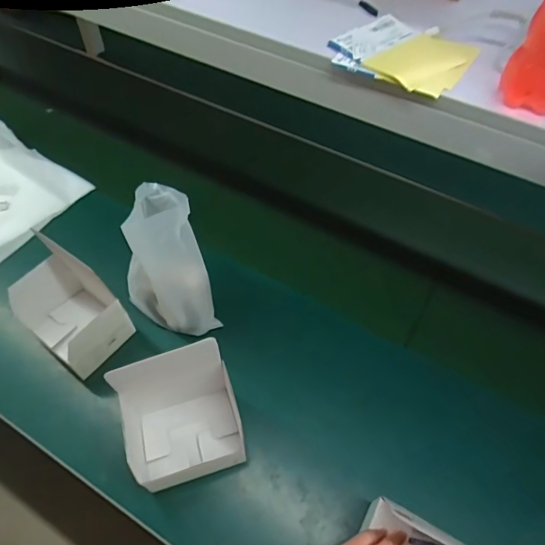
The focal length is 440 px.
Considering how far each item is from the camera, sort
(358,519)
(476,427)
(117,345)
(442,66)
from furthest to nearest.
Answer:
(476,427)
(117,345)
(358,519)
(442,66)

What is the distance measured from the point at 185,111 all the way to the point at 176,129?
2.01 inches

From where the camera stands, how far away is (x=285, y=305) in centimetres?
78.9

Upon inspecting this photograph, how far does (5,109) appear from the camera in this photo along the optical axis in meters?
1.105

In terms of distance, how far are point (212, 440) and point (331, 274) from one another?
58.0 cm

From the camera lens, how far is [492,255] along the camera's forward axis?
0.899 m

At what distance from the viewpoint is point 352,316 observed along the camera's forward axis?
112.0 cm

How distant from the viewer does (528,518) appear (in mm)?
961

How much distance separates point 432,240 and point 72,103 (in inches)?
38.35

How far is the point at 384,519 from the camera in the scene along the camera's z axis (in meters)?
0.564

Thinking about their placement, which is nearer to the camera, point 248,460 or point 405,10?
point 405,10

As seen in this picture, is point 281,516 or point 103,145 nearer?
point 281,516

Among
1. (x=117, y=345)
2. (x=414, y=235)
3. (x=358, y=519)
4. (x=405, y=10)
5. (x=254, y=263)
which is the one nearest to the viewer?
(x=405, y=10)

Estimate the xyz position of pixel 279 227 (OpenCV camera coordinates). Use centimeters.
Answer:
(1.8, -11.8, 113.1)

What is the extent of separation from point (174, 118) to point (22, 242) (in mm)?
498

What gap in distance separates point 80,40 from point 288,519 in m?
1.288

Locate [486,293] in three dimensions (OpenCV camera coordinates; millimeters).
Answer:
(481, 46, 977)

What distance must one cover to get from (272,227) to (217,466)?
2.121 feet

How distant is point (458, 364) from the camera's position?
769 mm

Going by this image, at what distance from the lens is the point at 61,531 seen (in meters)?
1.202

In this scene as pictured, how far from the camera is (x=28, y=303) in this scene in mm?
719

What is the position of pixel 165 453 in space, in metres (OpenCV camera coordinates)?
(-0.161, 0.271, 0.652)

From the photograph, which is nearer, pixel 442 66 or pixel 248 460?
pixel 442 66
